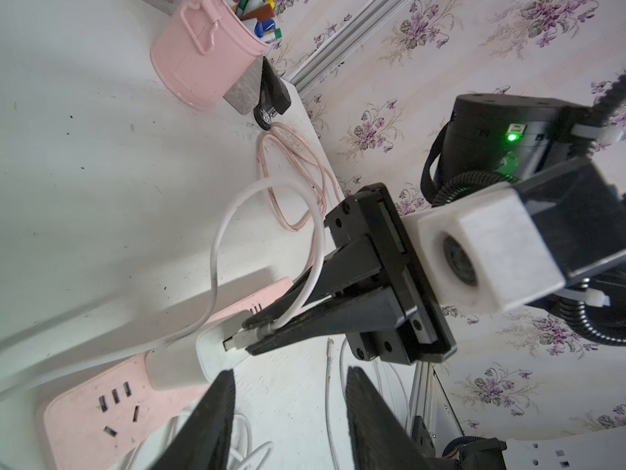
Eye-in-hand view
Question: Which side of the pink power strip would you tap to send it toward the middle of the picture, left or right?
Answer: Left

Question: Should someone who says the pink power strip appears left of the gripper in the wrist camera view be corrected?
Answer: No

